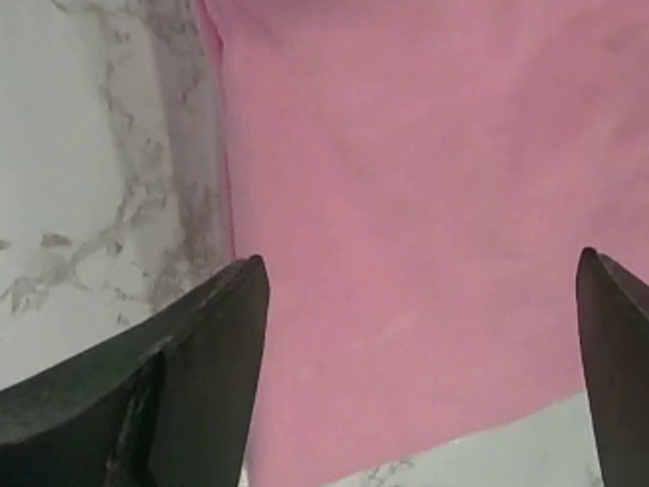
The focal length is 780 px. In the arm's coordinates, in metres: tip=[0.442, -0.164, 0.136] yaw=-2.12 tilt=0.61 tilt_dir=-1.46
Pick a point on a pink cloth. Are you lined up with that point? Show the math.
Pink cloth: pixel (509, 72)
Spot straight below the gripper: (260, 94)
Offset right in the picture ~ 0.091 m
Offset up in the picture ~ -0.015 m (measured in the arm's xy plane; from this camera angle, the point appears above the landing spot)
Picture right, in the arm's axes = (cos(yaw), sin(yaw)) = (cos(-2.12), sin(-2.12)) = (-0.522, -0.853)
Picture up, in the arm's axes = (-sin(yaw), cos(yaw)) = (0.853, -0.522)
Move = offset right * picture right + offset up * picture up = 0.091 * (-0.522, -0.853) + (-0.015) * (0.853, -0.522) = (-0.060, -0.070) m
New position = tip + move = (0.442, -0.164) + (-0.060, -0.070) = (0.382, -0.234) m
Length of the move = sqrt((-0.060)**2 + (-0.070)**2) = 0.092 m
Lined up (within 0.02 m)? 0.092 >= 0.02, so no
